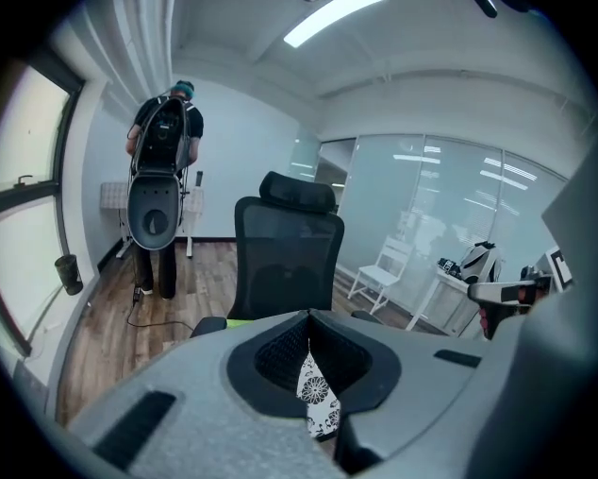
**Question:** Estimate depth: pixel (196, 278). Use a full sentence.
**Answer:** Measured from the camera, pixel (196, 278) is 131cm away.

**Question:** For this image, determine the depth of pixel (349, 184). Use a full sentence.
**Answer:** Pixel (349, 184) sits 226cm from the camera.

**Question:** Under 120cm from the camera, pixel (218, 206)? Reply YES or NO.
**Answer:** NO

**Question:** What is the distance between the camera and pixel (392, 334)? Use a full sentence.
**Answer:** The distance between the lens and pixel (392, 334) is 6cm.

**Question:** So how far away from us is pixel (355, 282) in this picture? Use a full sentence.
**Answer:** From the viewpoint of this photo, pixel (355, 282) is 156cm away.

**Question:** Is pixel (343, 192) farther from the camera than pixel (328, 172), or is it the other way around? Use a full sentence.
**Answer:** Between pixel (343, 192) and pixel (328, 172), the one lying at greater depth is pixel (328, 172).

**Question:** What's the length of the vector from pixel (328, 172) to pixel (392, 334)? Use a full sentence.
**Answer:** A straight line from pixel (328, 172) to pixel (392, 334) would be 309cm long.

